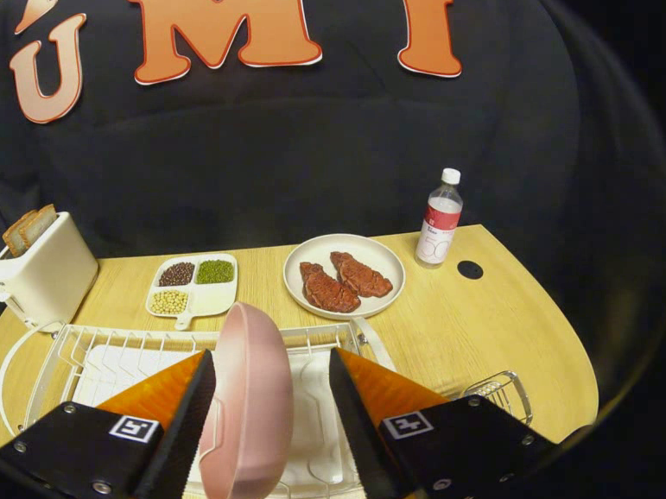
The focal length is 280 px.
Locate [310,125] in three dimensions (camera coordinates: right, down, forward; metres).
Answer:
(-0.032, -0.271, 0.494)

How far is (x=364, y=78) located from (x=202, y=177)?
0.405 meters

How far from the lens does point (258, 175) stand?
0.543 meters

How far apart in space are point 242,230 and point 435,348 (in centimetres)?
48.8

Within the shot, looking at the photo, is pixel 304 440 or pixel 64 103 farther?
pixel 64 103

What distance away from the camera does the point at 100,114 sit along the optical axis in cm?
37.0

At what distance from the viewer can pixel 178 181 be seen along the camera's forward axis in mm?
517

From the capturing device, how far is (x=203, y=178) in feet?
1.716

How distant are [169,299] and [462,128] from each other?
2.318 ft

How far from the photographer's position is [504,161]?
0.602m

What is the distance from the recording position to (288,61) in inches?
15.79

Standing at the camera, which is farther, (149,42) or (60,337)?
(149,42)

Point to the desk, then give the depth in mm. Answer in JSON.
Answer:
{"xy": [485, 313], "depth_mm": 410}

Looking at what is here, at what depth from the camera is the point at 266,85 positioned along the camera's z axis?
0.425 metres

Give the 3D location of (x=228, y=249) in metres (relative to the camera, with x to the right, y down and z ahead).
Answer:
(-0.249, 0.000, 0.646)

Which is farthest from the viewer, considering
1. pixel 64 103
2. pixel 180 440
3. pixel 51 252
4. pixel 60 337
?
pixel 64 103

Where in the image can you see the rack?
(114, 344)

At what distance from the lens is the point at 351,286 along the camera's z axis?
0.445 metres

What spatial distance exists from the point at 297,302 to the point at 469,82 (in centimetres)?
63.0
